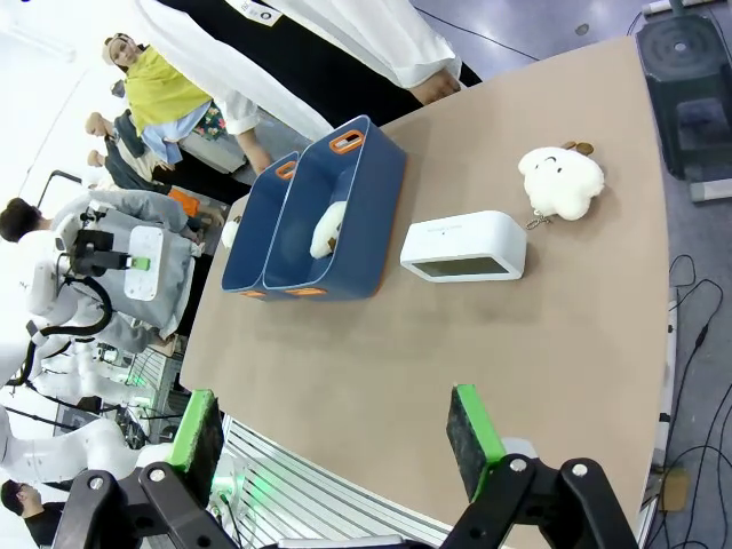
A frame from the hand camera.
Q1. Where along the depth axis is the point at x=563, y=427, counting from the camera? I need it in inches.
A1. 13.2 inches

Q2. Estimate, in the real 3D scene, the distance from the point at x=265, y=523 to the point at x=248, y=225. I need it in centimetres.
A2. 68.9 centimetres

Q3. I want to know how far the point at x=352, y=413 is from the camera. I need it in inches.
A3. 21.7 inches

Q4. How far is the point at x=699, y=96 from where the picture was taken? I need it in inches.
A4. 28.5 inches

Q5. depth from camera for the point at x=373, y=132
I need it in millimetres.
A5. 585 millimetres

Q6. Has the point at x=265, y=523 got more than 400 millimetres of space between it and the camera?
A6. yes

